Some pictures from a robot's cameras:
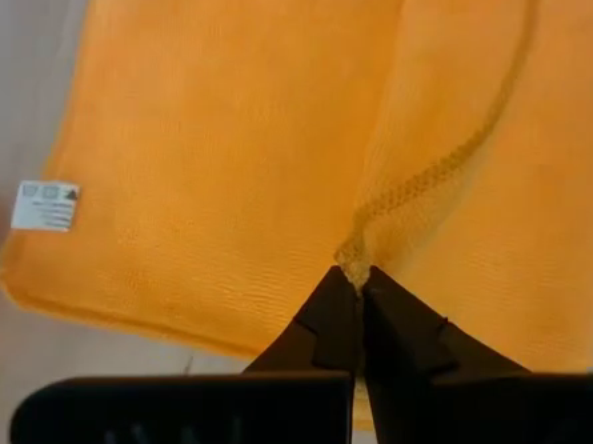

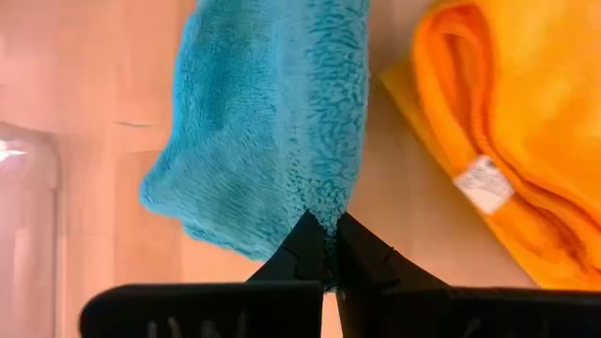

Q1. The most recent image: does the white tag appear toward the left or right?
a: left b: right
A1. b

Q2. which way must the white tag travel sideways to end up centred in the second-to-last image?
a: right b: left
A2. a

